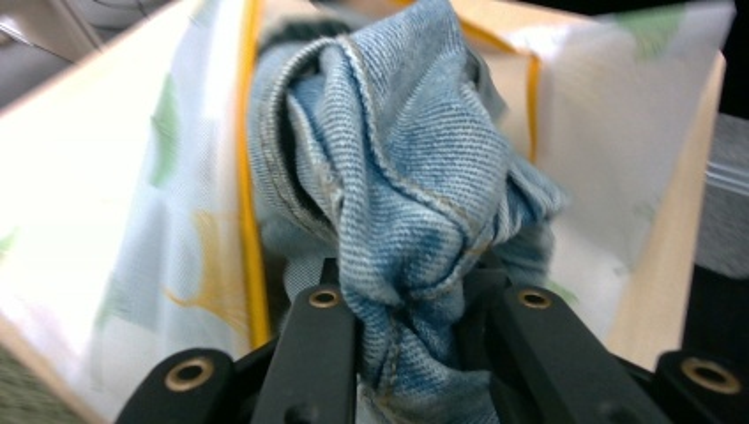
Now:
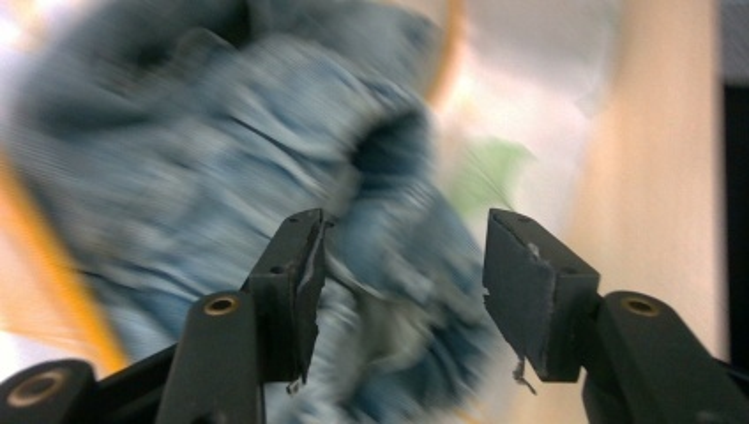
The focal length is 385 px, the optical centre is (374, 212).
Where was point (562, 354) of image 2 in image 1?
on the gripper
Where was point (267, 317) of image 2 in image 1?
on the gripper
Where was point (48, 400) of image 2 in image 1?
on the gripper
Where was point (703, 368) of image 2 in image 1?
on the gripper
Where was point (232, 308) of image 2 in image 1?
on the gripper
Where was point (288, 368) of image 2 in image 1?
on the gripper
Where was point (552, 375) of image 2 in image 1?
on the gripper
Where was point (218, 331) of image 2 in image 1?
on the gripper
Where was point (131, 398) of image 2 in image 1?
on the gripper
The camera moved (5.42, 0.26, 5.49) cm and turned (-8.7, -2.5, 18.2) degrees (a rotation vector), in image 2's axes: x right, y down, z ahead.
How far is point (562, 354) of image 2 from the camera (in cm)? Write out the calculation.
In image 1: it moves with the camera, so can't triangulate
Depth ~ 7.3 cm
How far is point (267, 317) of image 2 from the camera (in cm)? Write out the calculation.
In image 1: it moves with the camera, so can't triangulate
Depth ~ 7.0 cm
